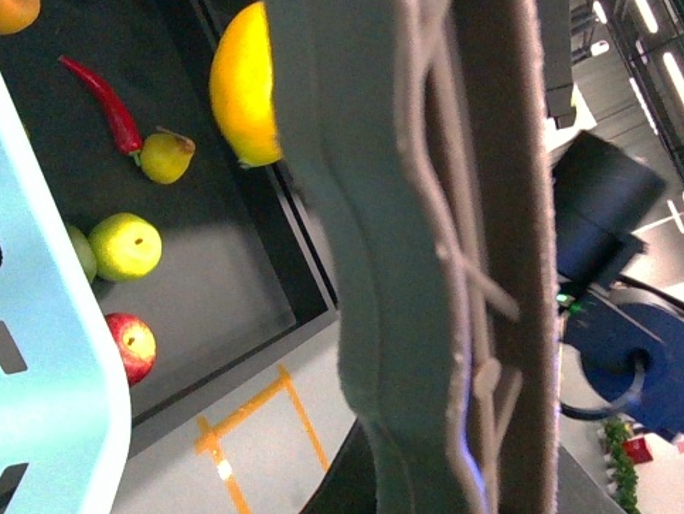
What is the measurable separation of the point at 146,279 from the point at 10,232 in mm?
545

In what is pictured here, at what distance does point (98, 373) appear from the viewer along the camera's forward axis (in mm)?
226

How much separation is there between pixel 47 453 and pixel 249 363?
1.847 ft

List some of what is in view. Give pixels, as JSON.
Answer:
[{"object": "lemon", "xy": [244, 80]}]

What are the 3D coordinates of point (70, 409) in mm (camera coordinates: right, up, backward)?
(-105, -59, -227)

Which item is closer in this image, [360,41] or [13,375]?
[360,41]

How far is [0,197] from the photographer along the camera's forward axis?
0.210 metres

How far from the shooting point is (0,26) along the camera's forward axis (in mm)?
649

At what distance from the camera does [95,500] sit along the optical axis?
0.662ft

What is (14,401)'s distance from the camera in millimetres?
233

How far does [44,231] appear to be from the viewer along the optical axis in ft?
0.701

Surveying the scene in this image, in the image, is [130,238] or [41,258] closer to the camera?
[41,258]

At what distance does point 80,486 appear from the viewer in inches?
8.09

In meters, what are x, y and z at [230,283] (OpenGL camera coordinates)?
(-0.171, -0.041, -0.889)

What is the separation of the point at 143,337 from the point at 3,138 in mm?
447

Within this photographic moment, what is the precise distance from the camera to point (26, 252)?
8.56 inches

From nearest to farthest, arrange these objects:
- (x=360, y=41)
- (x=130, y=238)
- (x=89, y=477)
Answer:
(x=360, y=41), (x=89, y=477), (x=130, y=238)

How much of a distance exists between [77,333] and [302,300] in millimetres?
776
